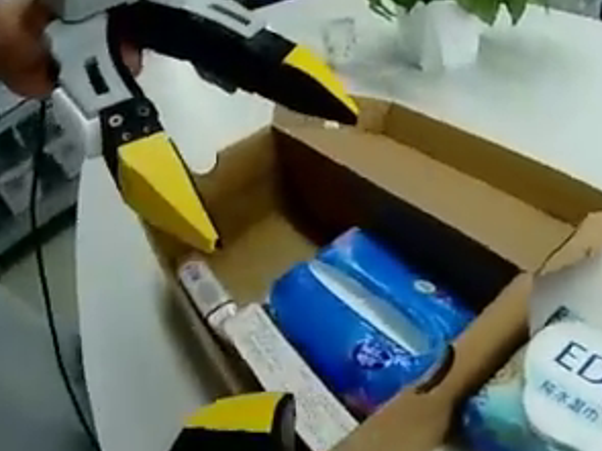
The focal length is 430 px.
Not the pixel distance, the real one: how far is pixel column 235, row 184 from pixel column 568, row 133, in cm? Just the number. Answer: 39.0
how about pixel column 235, row 184, is it farther than 73 centimetres from the camera Answer: No.
Give me the range from the camera to pixel column 129, row 76. [cm] Just the number. Answer: 17.3
Which is closer: pixel column 592, row 141, pixel column 533, row 78? Answer: pixel column 592, row 141
quick check: pixel column 568, row 133 or pixel column 423, row 331 closer to cam? Answer: pixel column 423, row 331
